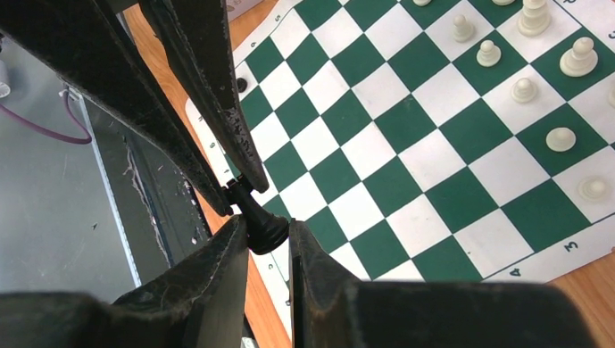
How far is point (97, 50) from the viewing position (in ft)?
0.26

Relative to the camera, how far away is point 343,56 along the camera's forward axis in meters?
0.35

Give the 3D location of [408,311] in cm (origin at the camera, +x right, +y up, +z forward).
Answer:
(0.8, -1.2, 3.3)

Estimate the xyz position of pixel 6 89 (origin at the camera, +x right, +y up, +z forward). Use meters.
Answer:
(-0.550, 0.154, 0.663)

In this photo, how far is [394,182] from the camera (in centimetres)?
31.5

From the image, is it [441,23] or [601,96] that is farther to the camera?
[441,23]

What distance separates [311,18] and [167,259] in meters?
0.30

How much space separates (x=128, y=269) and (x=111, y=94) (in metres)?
0.43

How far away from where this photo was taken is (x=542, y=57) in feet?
0.91

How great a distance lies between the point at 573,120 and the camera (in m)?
0.26

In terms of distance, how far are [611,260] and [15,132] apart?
0.82m

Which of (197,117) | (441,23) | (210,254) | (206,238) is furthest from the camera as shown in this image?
(197,117)

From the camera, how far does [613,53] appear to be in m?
0.26

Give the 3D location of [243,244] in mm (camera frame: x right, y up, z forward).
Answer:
(-20, -22, 120)

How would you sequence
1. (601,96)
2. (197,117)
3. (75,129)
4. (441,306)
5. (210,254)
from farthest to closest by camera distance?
(75,129) → (197,117) → (601,96) → (210,254) → (441,306)

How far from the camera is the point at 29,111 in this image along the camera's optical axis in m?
0.63

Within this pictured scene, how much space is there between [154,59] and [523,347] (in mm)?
524

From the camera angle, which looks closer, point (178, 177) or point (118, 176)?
point (178, 177)

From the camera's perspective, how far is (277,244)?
0.14 meters

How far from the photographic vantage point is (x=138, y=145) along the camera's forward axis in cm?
47.7

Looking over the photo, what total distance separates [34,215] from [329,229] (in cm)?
51.2

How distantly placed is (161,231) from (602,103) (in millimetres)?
418

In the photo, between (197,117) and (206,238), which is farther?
(197,117)
